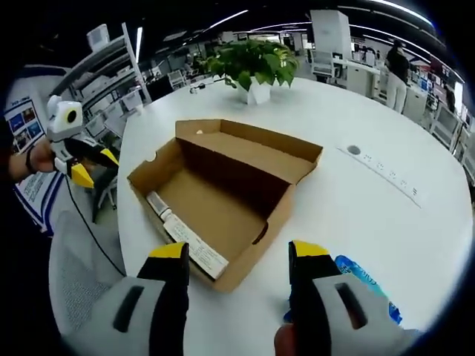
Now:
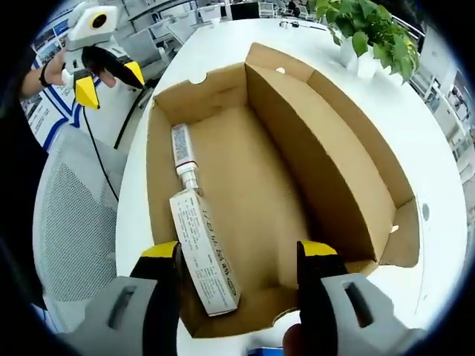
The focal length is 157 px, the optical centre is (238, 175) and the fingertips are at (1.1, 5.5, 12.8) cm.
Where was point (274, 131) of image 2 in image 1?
[214, 174]
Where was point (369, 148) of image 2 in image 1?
[278, 147]
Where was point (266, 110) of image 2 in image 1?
[203, 163]
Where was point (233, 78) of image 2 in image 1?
[173, 150]
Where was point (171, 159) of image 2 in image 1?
[154, 212]
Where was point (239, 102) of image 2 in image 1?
[182, 165]
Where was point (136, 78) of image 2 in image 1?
[112, 162]
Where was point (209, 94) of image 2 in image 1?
[162, 165]
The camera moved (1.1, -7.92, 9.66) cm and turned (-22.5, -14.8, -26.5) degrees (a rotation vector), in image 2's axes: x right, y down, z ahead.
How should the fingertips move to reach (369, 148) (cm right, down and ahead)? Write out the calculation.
Same point in image 1: (278, 147)
Lens distortion: too large to triangulate
Depth ≈ 17.8 cm
Right of the camera ≈ 20.4 cm
Down from the camera ≈ -4.2 cm
Offset = (right, down, depth) - fingertips = (20.4, -4.2, 17.8) - (1.1, 5.5, 12.8) = (19.3, -9.7, 5.0) cm
Would closing now pinch that exact spot? no
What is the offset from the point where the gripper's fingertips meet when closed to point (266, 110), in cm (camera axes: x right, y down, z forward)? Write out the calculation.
Same point in image 1: (203, 163)
Lens distortion: too large to triangulate
Depth ≈ 20.5 cm
Right of the camera ≈ 4.0 cm
Down from the camera ≈ -9.1 cm
Offset = (right, down, depth) - fingertips = (4.0, -9.1, 20.5) - (1.1, 5.5, 12.8) = (2.9, -14.6, 7.7) cm
Would closing now pinch that exact spot? no
